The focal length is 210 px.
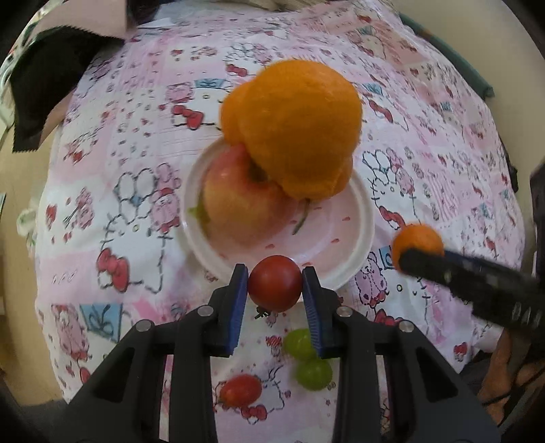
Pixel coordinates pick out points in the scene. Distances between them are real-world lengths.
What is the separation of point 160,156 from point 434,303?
395mm

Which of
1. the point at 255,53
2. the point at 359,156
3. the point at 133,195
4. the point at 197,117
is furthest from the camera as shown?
the point at 255,53

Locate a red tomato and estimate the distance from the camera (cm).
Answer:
(274,283), 11.3 cm

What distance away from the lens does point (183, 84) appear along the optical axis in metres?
0.264

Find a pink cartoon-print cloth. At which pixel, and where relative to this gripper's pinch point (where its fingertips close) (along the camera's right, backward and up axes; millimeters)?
(119,190), offset (-171, -54, 65)

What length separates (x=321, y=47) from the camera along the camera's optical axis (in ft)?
1.243

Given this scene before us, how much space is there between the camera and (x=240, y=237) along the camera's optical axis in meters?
0.163

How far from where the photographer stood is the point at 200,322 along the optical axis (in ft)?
0.236

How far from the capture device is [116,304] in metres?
0.138

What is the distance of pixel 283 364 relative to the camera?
0.519ft

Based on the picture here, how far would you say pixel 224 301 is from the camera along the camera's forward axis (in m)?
0.089

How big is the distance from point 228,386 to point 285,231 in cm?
15.7

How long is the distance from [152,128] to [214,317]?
250 millimetres

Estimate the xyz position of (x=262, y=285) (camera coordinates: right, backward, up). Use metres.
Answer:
(-0.006, -0.114, -0.038)

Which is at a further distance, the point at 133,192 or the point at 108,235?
the point at 133,192

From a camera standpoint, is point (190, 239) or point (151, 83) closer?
point (190, 239)

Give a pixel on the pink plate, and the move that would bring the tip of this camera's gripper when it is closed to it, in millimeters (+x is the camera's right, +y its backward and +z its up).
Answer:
[354, 252], offset (80, -67, 1)

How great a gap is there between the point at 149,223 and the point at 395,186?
1.041ft

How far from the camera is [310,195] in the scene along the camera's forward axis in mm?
135

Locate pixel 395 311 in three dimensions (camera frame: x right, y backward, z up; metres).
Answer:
(0.143, -0.199, -0.109)

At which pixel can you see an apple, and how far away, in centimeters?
[238, 204], 14.4 centimeters
